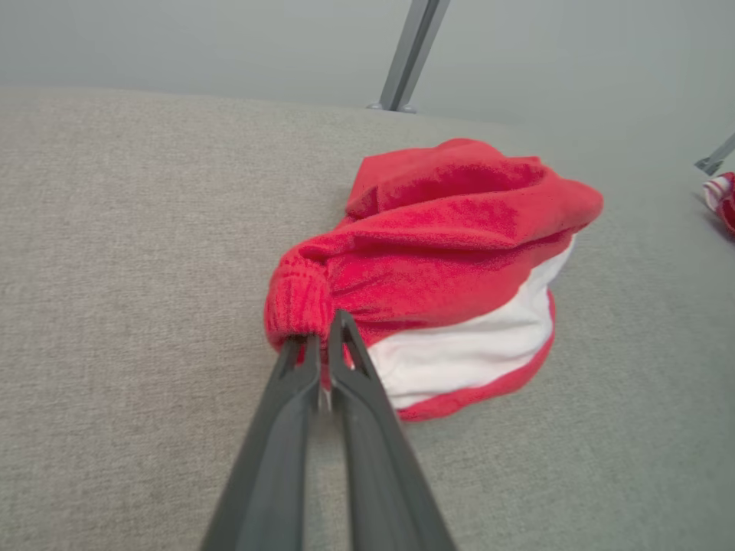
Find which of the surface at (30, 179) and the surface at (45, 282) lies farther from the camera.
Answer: surface at (30, 179)
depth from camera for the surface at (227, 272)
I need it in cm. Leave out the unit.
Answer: 20.5
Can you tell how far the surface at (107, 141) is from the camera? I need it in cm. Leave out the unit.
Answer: 25.5
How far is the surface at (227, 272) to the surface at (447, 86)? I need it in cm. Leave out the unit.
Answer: 66.9
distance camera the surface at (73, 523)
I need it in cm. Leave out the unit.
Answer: 12.3
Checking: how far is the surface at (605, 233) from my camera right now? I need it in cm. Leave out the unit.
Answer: 34.5
